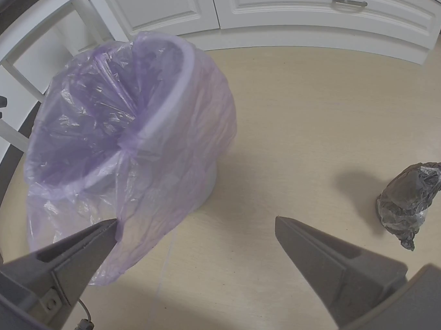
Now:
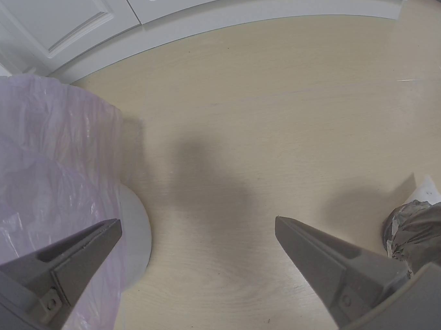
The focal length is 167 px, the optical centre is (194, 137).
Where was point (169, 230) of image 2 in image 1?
[231, 174]
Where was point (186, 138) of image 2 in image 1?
[250, 117]
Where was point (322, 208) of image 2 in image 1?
[337, 177]
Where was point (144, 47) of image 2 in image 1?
[216, 46]
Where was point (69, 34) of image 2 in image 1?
[157, 21]
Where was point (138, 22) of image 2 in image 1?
[218, 26]
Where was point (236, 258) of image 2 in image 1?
[277, 198]
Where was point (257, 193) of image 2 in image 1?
[295, 158]
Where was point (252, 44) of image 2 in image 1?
[303, 63]
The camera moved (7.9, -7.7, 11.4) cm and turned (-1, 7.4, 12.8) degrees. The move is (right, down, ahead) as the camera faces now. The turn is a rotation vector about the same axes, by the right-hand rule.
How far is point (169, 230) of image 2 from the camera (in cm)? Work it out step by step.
Same point in image 1: (231, 174)
Lens distortion: too large to triangulate
Depth by eye ≈ 21.6 cm
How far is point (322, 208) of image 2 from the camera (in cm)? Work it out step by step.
Same point in image 1: (337, 177)
Lens distortion: too large to triangulate
Depth by eye ≈ 16.8 cm
